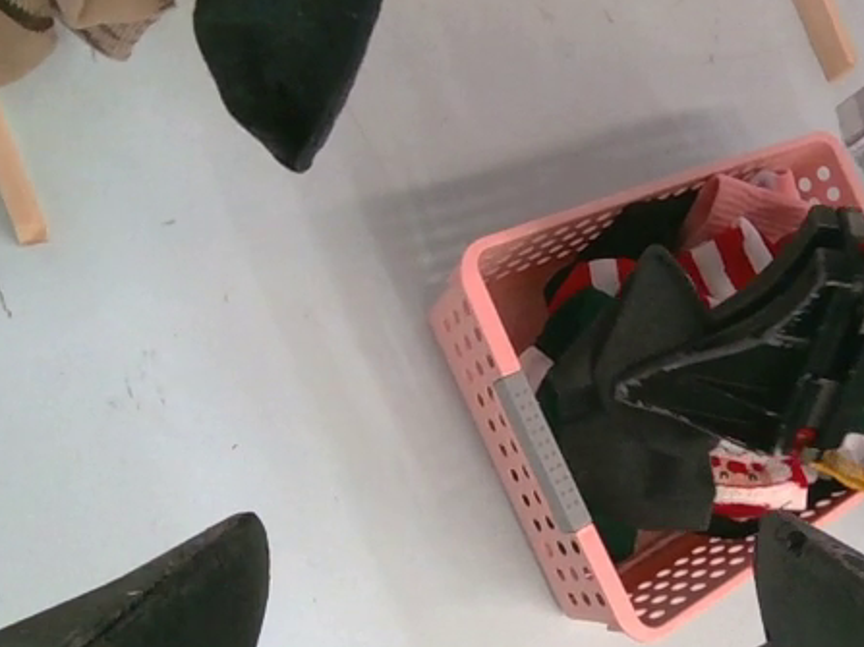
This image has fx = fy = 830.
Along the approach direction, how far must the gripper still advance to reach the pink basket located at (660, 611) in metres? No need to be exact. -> 0.11 m
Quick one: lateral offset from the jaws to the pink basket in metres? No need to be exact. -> 0.07 m to the right
